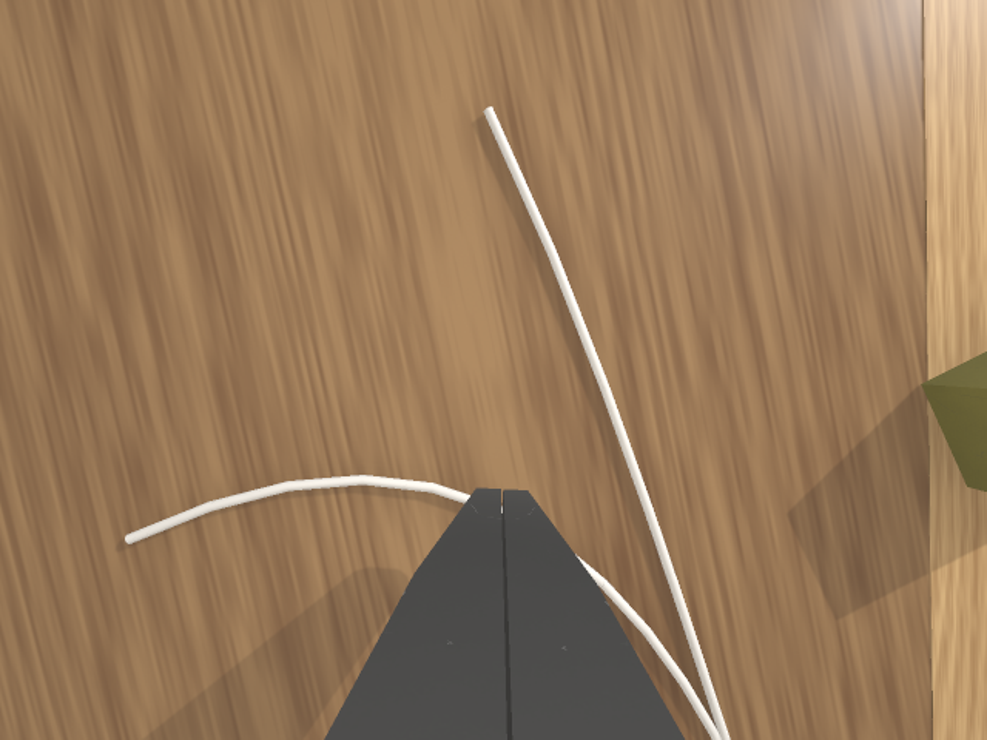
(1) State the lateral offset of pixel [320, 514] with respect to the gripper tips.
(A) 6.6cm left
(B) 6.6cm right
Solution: (A)
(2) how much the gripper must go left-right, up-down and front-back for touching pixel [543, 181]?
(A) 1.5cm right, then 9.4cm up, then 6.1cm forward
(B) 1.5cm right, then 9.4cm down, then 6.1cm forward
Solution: (A)
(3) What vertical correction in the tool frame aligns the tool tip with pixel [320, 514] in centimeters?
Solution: 2.0cm down
